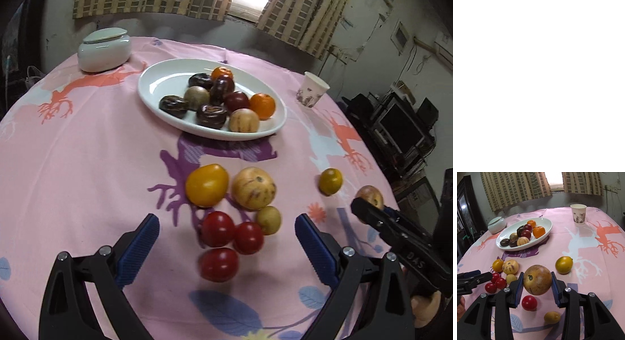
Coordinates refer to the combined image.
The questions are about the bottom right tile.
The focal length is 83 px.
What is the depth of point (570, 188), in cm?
61.7
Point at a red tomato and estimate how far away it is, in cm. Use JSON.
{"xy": [529, 302], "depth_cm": 13.0}
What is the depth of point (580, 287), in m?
0.146
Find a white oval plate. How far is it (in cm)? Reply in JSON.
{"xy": [545, 222], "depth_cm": 36.3}
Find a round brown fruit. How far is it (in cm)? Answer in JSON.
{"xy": [538, 285], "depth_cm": 9.6}
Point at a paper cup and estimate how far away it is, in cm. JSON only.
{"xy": [578, 214], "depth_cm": 28.1}
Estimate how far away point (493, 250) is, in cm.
34.1
